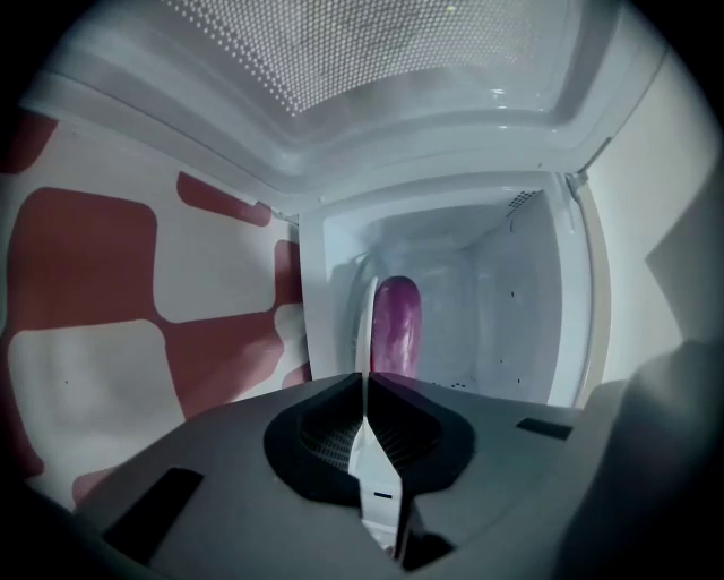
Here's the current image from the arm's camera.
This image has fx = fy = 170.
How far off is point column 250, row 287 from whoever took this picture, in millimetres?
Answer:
Around 112 millimetres
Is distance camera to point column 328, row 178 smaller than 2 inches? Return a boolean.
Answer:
False
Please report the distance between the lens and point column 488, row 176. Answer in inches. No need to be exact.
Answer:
Around 3 inches
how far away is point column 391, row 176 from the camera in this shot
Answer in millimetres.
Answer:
Around 100 millimetres
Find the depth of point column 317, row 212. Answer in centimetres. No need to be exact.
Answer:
Around 14 centimetres
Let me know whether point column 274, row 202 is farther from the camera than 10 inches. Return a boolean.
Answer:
False
